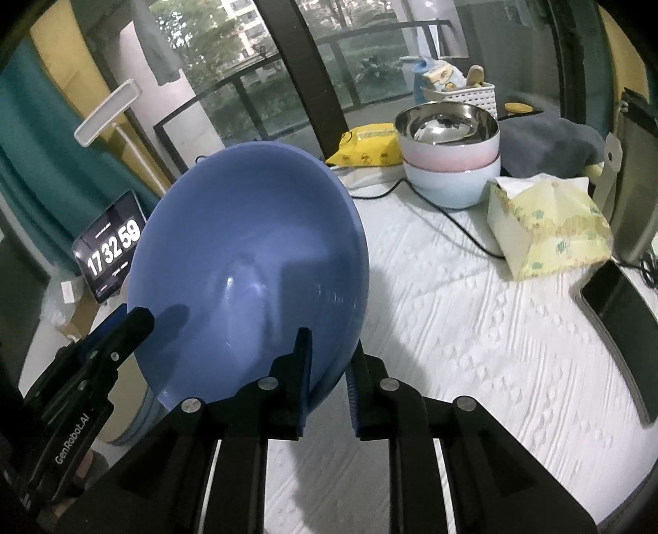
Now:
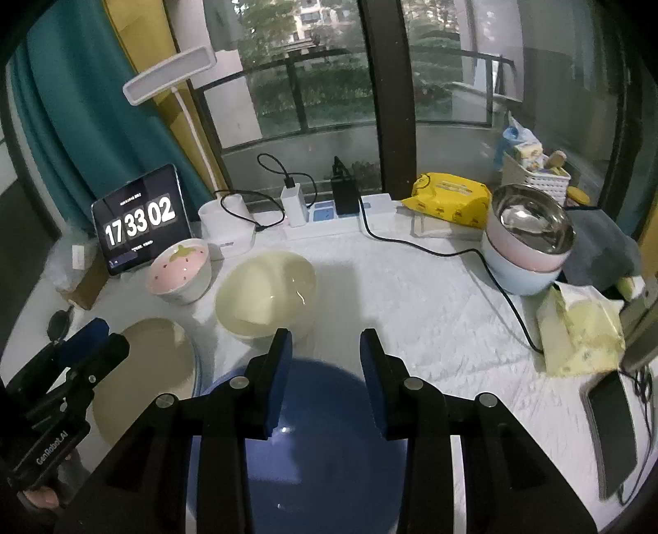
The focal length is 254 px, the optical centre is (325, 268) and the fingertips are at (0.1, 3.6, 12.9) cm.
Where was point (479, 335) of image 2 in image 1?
[422, 259]
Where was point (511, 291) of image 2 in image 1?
[451, 206]
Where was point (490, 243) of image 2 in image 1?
[407, 163]
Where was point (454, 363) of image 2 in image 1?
[396, 291]
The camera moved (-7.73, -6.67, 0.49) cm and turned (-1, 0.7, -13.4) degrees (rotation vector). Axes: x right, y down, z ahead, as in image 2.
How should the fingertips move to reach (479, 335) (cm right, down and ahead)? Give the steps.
Match in image 1: (422, 259)
Lens distortion: too large to triangulate
Depth ≈ 24.0 cm
Right of the camera ≈ 17.3 cm
Down from the camera ≈ 7.5 cm
Offset = (right, down, depth) - fingertips = (17.3, 7.5, 24.0) - (0.1, 3.6, 12.9) = (17.2, 3.9, 11.1) cm
Would the fingertips close on that exact spot? no
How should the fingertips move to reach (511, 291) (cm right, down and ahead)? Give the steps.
Match in image 1: (451, 206)
Lens distortion: too large to triangulate
Depth ≈ 24.1 cm
Right of the camera ≈ 22.0 cm
Down from the camera ≈ 2.7 cm
Offset = (right, down, depth) - fingertips = (22.0, 2.7, 24.1) - (0.1, 3.6, 12.9) = (21.9, -0.9, 11.2) cm
Would the fingertips close on that exact spot? no
